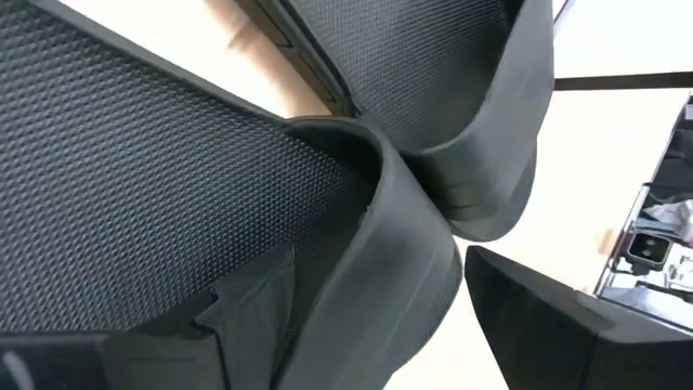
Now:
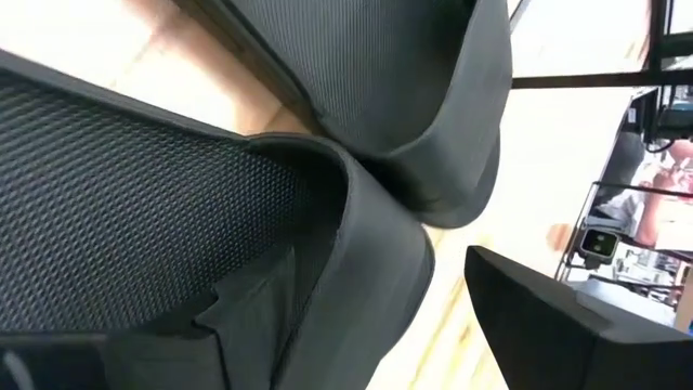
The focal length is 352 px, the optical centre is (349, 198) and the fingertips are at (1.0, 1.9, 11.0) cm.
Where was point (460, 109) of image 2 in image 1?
[500, 113]
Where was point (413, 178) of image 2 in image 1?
[447, 180]
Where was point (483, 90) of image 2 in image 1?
[524, 97]
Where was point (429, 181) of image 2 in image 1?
[464, 184]
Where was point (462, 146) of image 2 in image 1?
[500, 150]
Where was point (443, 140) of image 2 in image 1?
[481, 140]
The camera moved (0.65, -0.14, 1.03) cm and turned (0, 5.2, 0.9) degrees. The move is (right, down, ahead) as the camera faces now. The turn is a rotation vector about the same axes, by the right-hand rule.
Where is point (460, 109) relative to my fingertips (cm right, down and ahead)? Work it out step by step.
In image 1: (500, 113)
Lens distortion: small
With the camera's turn undone = (500, 113) rotated by (0, -5.2, -0.9) degrees = (462, 114)
Disparity in y = 114 - 109 = 5 px, too small to triangulate
Depth ≈ 14.7 cm
Right of the camera = (x - centre x) × depth / focal length = (460 - 349) × 14.7 / 352 = 4.6 cm
Down from the camera = (y - centre y) × depth / focal length = (109 - 198) × 14.7 / 352 = -3.7 cm
Offset = (right, down, depth) - fingertips = (4.6, -3.7, 14.7) - (1.0, 1.9, 11.0) = (3.6, -5.6, 3.7) cm
Would the fingertips close on that exact spot? no
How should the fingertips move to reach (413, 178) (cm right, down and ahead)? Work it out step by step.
In image 1: (447, 180)
Lens distortion: small
With the camera's turn undone = (447, 180) rotated by (0, -5.2, -0.9) degrees = (413, 179)
Disparity in y = 179 - 178 = 1 px, too small to triangulate
Depth ≈ 15.1 cm
Right of the camera = (x - centre x) × depth / focal length = (413 - 349) × 15.1 / 352 = 2.7 cm
Down from the camera = (y - centre y) × depth / focal length = (178 - 198) × 15.1 / 352 = -0.9 cm
Offset = (right, down, depth) - fingertips = (2.7, -0.9, 15.1) - (1.0, 1.9, 11.0) = (1.7, -2.8, 4.1) cm
Would the fingertips close on that exact spot? no
